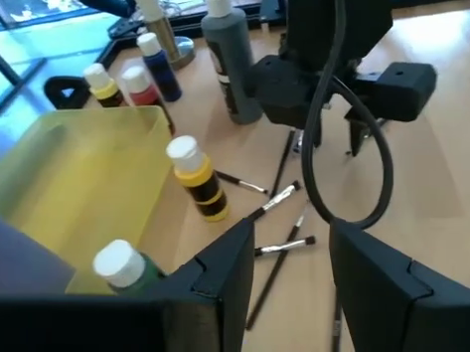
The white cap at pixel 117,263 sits 215 millimeters from the camera.
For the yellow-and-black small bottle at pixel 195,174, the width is 31 millimeters.
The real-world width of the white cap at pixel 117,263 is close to 32 millimeters.
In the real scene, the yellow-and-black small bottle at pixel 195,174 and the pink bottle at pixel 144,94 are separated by 169 millimeters, point to point.
